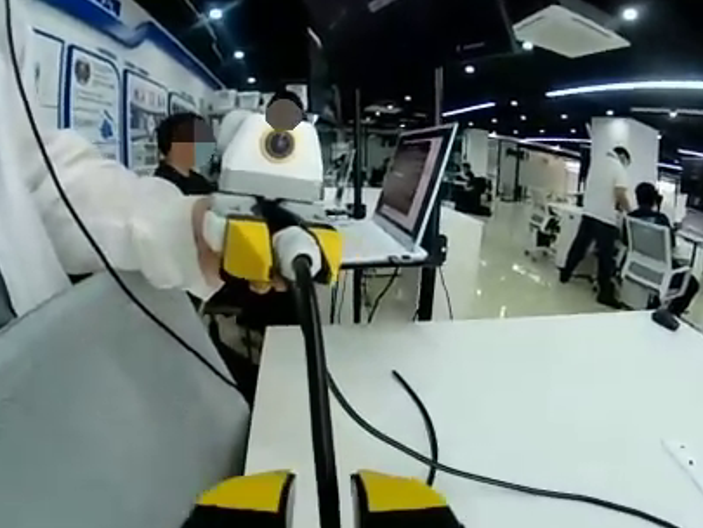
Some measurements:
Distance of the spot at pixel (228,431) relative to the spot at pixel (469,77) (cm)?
About 514.8 cm apart.
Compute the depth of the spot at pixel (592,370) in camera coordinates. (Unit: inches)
21.3 in or so.
